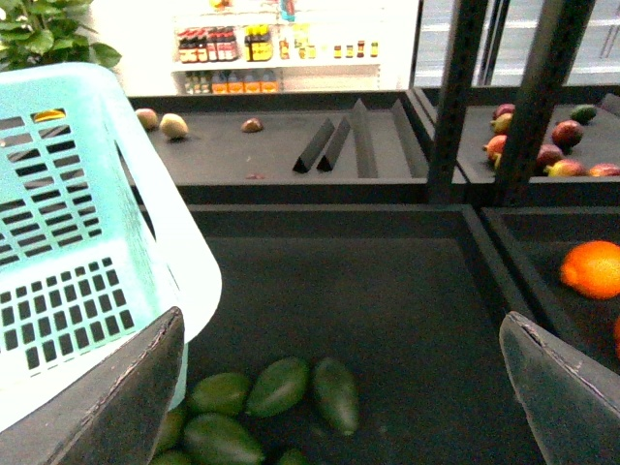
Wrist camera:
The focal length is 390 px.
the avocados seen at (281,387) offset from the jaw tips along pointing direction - 9.6in
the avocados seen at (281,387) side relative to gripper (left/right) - Left
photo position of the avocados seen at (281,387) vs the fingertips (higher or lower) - Lower
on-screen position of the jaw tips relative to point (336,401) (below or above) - Above
